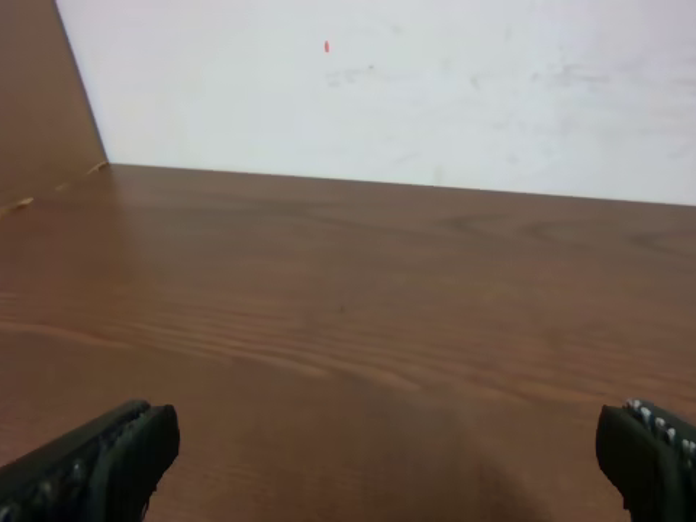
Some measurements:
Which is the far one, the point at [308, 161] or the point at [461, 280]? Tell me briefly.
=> The point at [308, 161] lies farther out.
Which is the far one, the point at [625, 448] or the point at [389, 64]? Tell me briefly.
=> The point at [389, 64] lies farther out.
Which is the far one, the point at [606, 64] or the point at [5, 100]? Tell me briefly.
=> The point at [5, 100] lies farther out.
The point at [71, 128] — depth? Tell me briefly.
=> About 67.8 cm from the camera.
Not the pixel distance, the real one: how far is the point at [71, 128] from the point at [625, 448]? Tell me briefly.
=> About 76.2 cm.
